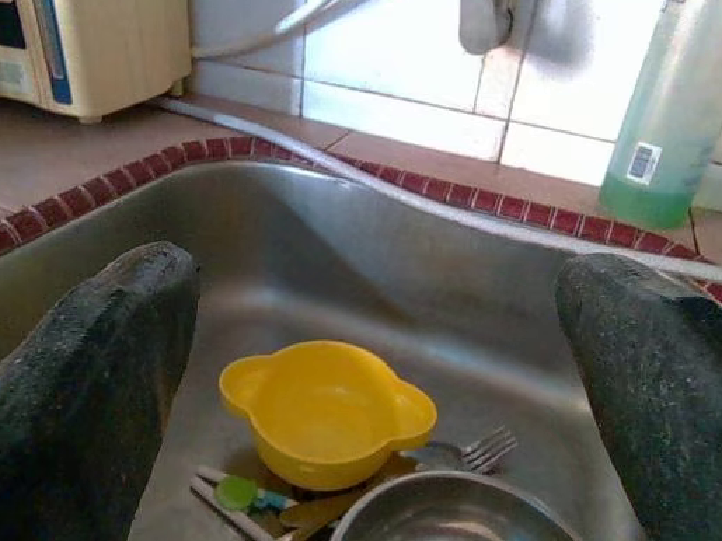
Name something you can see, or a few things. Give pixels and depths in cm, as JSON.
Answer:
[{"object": "steel bowl", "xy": [459, 538], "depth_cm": 35.0}, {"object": "yellow bowl", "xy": [325, 409], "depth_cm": 40.3}, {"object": "fork", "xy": [466, 449], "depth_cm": 41.4}]

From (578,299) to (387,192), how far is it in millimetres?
332

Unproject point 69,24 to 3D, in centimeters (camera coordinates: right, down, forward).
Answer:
(-20.7, -17.4, 38.2)

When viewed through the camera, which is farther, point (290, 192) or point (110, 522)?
point (290, 192)

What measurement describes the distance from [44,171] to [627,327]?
1.341 feet

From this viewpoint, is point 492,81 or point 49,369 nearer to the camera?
point 49,369

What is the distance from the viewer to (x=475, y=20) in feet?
1.200

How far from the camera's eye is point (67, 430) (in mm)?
58

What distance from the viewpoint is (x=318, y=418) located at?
39.6 cm

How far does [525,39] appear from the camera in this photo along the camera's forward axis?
0.426m

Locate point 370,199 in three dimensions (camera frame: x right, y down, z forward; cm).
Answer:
(0.7, -5.6, 43.7)

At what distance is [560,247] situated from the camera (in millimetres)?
377

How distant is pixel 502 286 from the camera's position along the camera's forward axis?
0.423m

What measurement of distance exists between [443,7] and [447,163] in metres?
0.123

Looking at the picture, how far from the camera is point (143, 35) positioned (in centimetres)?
44.1

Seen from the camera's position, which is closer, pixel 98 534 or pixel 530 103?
pixel 98 534

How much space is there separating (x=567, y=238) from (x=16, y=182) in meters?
0.373

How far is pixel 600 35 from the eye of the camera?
0.407m
